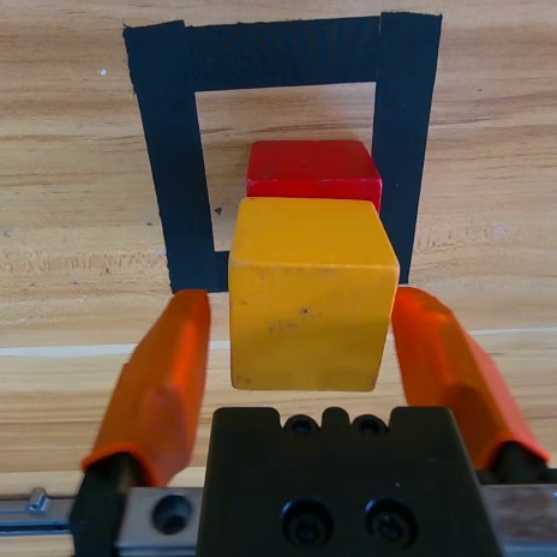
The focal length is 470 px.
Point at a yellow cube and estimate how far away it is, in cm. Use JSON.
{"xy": [312, 293], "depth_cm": 10.9}
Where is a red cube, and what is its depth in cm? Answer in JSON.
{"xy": [312, 172], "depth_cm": 13.9}
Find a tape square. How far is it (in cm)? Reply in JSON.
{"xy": [282, 53], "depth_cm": 15.4}
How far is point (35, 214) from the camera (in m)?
0.184
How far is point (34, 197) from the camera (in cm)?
18.0
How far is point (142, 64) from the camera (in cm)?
15.6
